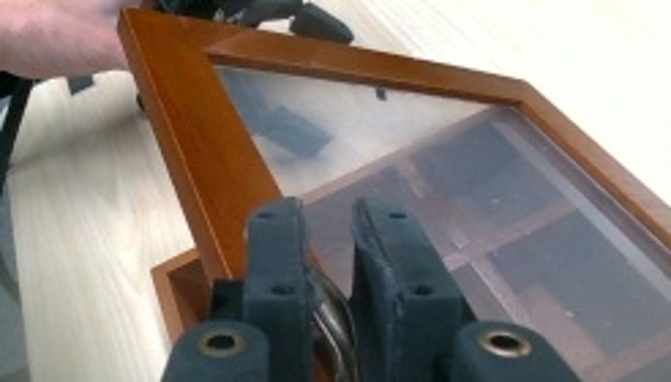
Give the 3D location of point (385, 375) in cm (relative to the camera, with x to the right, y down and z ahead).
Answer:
(0.7, 2.5, 8.2)

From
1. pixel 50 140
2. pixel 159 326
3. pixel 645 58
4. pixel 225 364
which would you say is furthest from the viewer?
pixel 50 140

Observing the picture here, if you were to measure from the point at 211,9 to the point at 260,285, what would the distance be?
282mm

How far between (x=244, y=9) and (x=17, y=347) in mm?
1099

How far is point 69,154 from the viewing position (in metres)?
0.419

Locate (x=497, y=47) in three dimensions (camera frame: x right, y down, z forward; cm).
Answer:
(10.6, -9.5, 40.9)

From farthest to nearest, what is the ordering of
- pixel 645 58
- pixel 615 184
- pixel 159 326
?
1. pixel 645 58
2. pixel 159 326
3. pixel 615 184

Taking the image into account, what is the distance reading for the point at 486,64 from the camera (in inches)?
15.79

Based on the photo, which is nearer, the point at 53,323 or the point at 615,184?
the point at 615,184

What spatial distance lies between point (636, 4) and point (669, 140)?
0.121 metres

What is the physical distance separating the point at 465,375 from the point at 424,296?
0.47 inches

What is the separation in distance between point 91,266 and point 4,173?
5.31 inches

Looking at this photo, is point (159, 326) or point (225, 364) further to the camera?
point (159, 326)

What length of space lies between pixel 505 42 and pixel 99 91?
0.306 meters

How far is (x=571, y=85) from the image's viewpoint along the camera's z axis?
0.375 metres

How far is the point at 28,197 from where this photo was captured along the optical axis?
39.8cm

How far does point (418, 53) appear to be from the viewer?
0.420 m

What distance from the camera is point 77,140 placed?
428mm

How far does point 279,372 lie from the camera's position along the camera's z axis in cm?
8.0

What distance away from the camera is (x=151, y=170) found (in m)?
0.395

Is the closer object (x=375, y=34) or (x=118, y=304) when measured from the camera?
(x=118, y=304)

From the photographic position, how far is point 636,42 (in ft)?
1.273

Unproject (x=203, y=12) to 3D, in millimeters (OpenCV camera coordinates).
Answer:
(-74, -100, 329)
